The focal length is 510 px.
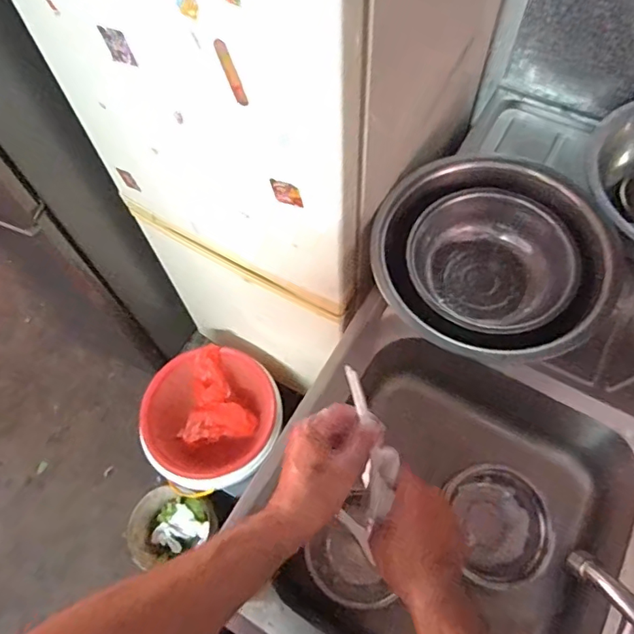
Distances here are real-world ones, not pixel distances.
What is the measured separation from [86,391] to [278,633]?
120.8cm

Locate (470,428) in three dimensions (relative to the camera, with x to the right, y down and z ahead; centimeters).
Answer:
(26.4, 19.1, 87.4)

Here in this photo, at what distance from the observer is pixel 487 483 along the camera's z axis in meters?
0.791

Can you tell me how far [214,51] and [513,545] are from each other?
77.0 centimetres

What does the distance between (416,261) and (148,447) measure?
0.784 metres

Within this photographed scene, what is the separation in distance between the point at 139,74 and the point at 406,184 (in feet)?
1.315

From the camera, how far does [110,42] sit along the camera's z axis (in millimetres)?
595

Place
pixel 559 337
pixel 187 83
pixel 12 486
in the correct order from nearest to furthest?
pixel 187 83 < pixel 559 337 < pixel 12 486

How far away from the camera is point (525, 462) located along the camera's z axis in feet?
2.767

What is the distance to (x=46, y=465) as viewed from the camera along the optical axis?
155.0cm

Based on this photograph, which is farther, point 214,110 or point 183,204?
point 183,204

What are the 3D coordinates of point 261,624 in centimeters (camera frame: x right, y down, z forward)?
(-6.9, 37.8, 62.7)

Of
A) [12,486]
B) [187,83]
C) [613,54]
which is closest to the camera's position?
[187,83]

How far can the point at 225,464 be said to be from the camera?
3.968ft

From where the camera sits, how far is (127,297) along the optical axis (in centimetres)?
155.3

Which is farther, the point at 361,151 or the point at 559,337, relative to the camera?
the point at 559,337

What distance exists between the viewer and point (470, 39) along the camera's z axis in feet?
2.605

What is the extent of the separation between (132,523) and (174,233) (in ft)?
2.550

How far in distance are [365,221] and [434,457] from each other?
424 mm

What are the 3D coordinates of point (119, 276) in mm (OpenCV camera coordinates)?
(-589, -122, 1519)

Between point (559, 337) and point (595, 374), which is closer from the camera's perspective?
point (559, 337)

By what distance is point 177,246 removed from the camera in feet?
3.967

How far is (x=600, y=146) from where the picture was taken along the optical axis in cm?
80.6
